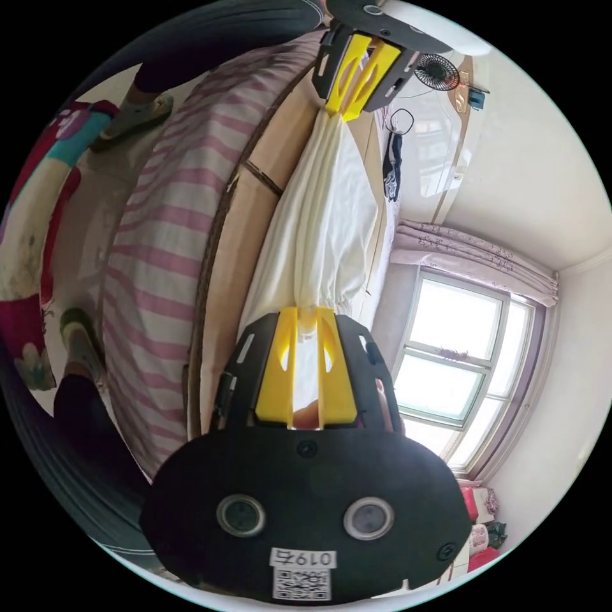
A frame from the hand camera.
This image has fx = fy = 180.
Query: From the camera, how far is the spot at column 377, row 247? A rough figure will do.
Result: 4 feet
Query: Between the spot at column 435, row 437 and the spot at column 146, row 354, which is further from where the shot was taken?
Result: The spot at column 435, row 437
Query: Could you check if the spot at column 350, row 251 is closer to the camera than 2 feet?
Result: Yes
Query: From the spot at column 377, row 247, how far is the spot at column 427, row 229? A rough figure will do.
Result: 8 feet
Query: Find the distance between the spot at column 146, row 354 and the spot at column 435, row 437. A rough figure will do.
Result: 16 feet
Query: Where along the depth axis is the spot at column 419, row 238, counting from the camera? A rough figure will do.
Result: 8 feet
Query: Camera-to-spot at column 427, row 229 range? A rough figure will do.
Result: 8 feet
